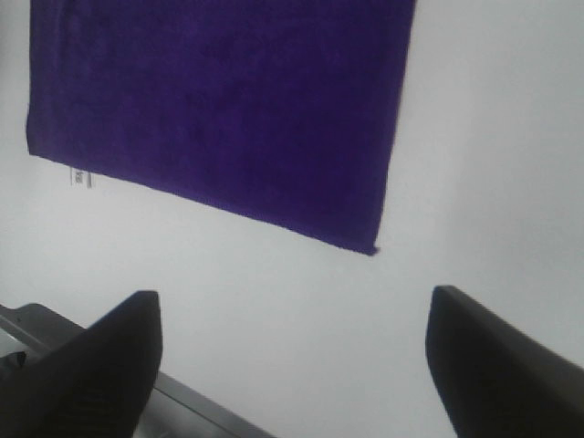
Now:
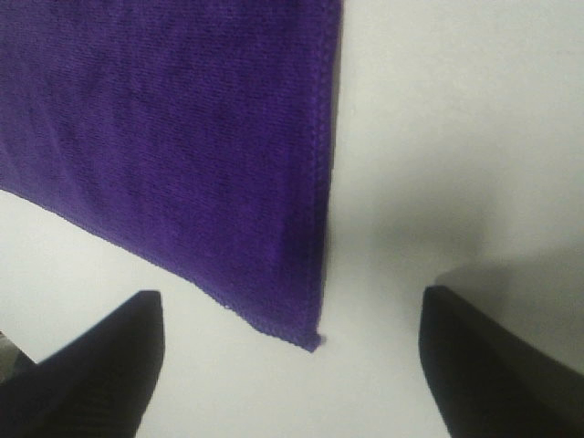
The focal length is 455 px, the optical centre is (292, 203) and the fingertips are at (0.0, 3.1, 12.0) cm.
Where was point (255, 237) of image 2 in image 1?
[338, 189]
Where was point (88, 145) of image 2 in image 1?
[214, 140]
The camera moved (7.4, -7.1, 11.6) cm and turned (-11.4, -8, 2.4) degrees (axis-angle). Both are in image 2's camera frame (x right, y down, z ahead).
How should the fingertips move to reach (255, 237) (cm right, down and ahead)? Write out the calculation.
Same point in image 1: (338, 189)
Lens distortion: small
With the camera's turn undone = (338, 189) rotated by (11.4, 8, -2.4) degrees = (403, 92)
Parallax in x = 403 - 255 = 148 px
Pixels from centre = 403 - 292 = 111 px
Depth = (focal length · move right - pixels from centre · move ahead) / parallax = (455 · 7.4 - 111 · 11.6) / 148 = (3367 - 1287.6) / 148 = 2079.4 / 148 = 14.1 cm
Right of the camera = (x - centre x) · depth / focal length = (255 - 292) · 14.1 / 455 = -1.1 cm
Down from the camera = (y - centre y) · depth / focal length = (237 - 203) · 14.1 / 455 = 1.1 cm
From the fingertips = (right, down, depth) - fingertips = (-1.1, 1.1, 14.1) - (0.0, 3.1, 12.0) = (-1.1, -2.0, 2.1) cm
Would the fingertips close on that exact spot? no
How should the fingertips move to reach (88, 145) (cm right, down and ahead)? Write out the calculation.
Same point in image 1: (214, 140)
Lens distortion: small
With the camera's turn undone = (214, 140) rotated by (11.4, 8, -2.4) degrees = (272, 48)
Parallax in x = 272 - 88 = 184 px
Pixels from centre = 272 - 292 = -20 px
Depth = (focal length · move right - pixels from centre · move ahead) / parallax = (455 · 7.4 - (-20) · 11.6) / 184 = (3367 - (-232)) / 184 = 3599 / 184 = 19.6 cm
Right of the camera = (x - centre x) · depth / focal length = (88 - 292) · 19.6 / 455 = -8.8 cm
Down from the camera = (y - centre y) · depth / focal length = (145 - 203) · 19.6 / 455 = -2.5 cm
From the fingertips = (right, down, depth) - fingertips = (-8.8, -2.5, 19.6) - (0.0, 3.1, 12.0) = (-8.8, -5.6, 7.6) cm
Would the fingertips close on that exact spot? no
